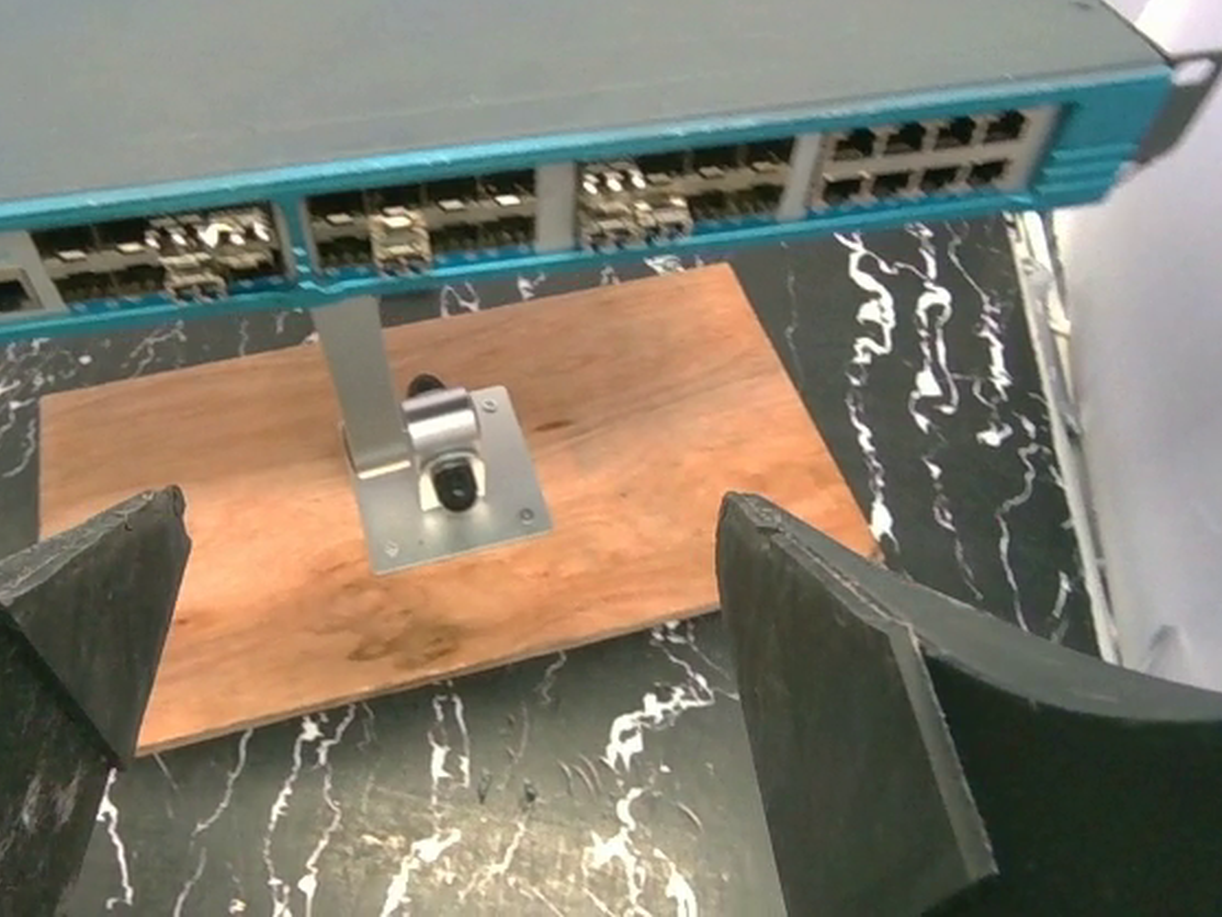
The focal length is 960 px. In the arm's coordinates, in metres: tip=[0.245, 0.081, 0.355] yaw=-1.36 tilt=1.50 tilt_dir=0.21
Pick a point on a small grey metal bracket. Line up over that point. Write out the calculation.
Small grey metal bracket: at (1198, 66)
Going straight down, the gripper lands at: (480, 885)
Offset right in the image ≈ 0.194 m
Offset up in the image ≈ 0.138 m
Image right, in the arm's axes = (cos(yaw), sin(yaw)) = (cos(-1.36), sin(-1.36)) = (0.209, -0.978)
Image up, in the arm's axes = (-sin(yaw), cos(yaw)) = (0.978, 0.209)
Move = offset right × image right + offset up × image up = 0.194 × (0.209, -0.978) + 0.138 × (0.978, 0.209) = (0.176, -0.161) m
Goal = tip + move = (0.245, 0.081) + (0.176, -0.161) = (0.421, -0.080) m
Length of the move = √(0.176² + (-0.161)²) = 0.239 m
Lined up already (within 0.02 m)? 0.239 ≥ 0.02, so no
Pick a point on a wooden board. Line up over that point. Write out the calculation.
Wooden board: at (663, 413)
Going straight down, the gripper lands at: (480, 885)
Offset right in the image ≈ 0.110 m
Offset up in the image ≈ 0.247 m
Image right, in the arm's axes = (cos(yaw), sin(yaw)) = (cos(-1.36), sin(-1.36)) = (0.209, -0.978)
Image up, in the arm's axes = (-sin(yaw), cos(yaw)) = (0.978, 0.209)
Move = offset right × image right + offset up × image up = 0.110 × (0.209, -0.978) + 0.247 × (0.978, 0.209) = (0.265, -0.056) m
Goal = tip + move = (0.245, 0.081) + (0.265, -0.056) = (0.510, 0.025) m
Length of the move = √(0.265² + (-0.056)²) = 0.271 m
Lined up already (within 0.02 m)? 0.271 ≥ 0.02, so no
